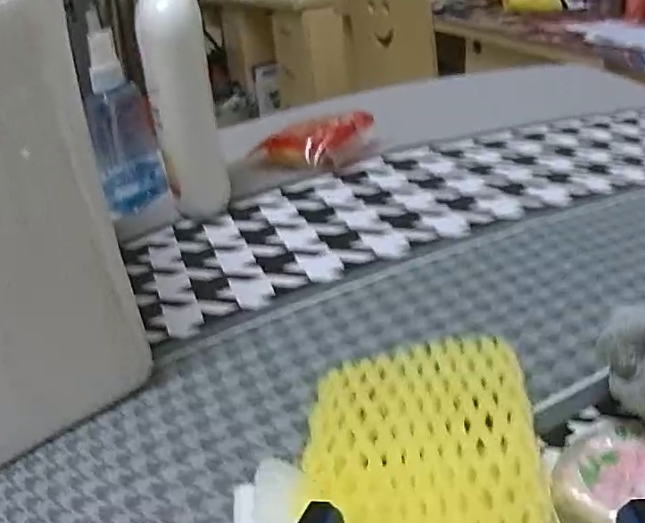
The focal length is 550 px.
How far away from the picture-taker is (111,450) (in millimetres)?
195

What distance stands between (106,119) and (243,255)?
6.18 inches

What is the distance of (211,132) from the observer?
32.2 cm

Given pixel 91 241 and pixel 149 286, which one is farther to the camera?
pixel 149 286

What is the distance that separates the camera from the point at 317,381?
0.205 m

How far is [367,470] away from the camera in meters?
0.143

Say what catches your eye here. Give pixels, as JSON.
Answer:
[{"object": "yellow foam net", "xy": [437, 522]}]

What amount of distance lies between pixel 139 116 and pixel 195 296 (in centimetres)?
16.1

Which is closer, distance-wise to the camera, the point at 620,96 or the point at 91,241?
the point at 91,241

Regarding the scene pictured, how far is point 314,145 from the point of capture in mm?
366

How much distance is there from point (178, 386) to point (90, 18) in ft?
12.546

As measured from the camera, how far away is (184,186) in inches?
12.94

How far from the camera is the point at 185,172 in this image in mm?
324

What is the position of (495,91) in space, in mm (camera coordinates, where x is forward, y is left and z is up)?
(496, -156, 169)

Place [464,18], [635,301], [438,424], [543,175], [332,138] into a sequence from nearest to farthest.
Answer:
[438,424]
[635,301]
[543,175]
[332,138]
[464,18]

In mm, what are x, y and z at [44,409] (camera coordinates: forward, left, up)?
(198, 117, -52)

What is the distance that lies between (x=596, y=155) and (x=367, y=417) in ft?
0.946

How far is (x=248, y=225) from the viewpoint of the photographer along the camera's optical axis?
1.060 feet
